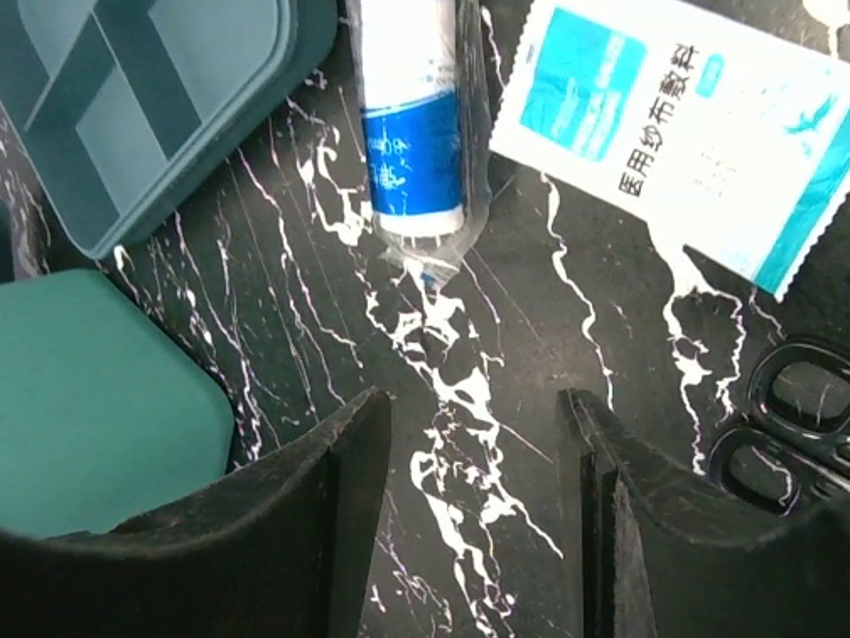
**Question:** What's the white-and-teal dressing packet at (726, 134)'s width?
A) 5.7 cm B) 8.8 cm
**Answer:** A) 5.7 cm

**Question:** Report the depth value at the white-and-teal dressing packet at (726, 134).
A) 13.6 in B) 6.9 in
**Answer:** B) 6.9 in

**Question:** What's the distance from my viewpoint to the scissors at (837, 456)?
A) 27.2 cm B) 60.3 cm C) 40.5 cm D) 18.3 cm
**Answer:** D) 18.3 cm

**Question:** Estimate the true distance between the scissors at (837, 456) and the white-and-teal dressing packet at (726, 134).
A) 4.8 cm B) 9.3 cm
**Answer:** B) 9.3 cm

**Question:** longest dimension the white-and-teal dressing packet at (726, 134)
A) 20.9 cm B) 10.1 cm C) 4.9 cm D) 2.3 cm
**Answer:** B) 10.1 cm

